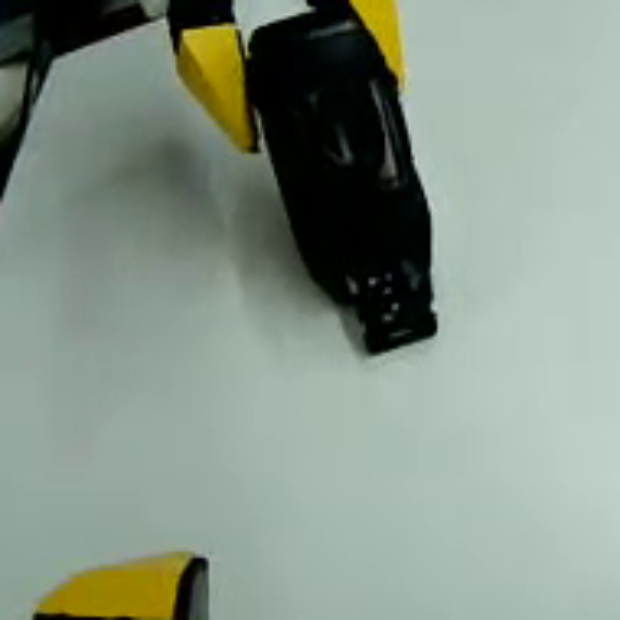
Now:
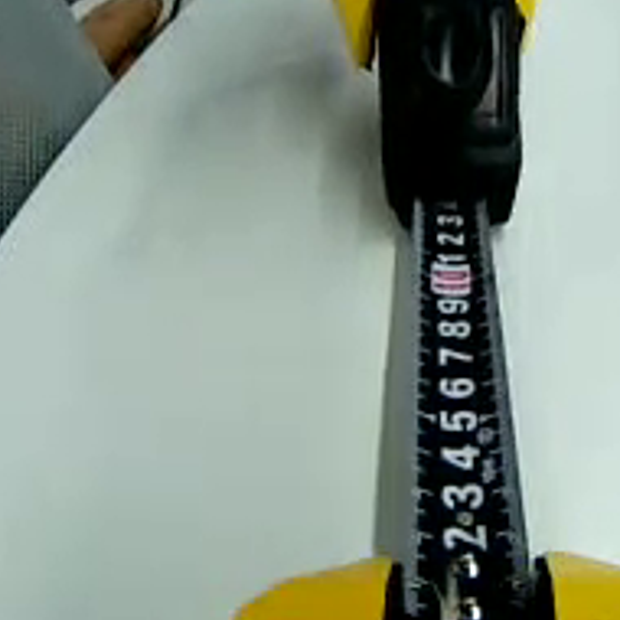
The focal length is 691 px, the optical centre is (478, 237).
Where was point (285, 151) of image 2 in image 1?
[184, 250]
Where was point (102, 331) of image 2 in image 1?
[86, 480]
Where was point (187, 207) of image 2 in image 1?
[113, 332]
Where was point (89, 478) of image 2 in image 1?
out of view
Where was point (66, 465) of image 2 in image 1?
out of view
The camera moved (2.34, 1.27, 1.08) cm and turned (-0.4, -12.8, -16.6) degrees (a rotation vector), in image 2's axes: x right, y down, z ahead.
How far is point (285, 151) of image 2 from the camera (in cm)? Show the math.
Match in image 1: (184, 250)
Lens distortion: too large to triangulate
Depth by eye ~ 27.5 cm
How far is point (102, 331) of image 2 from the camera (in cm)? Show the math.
Match in image 1: (86, 480)
Lens distortion: too large to triangulate
Depth by eye ~ 19.3 cm
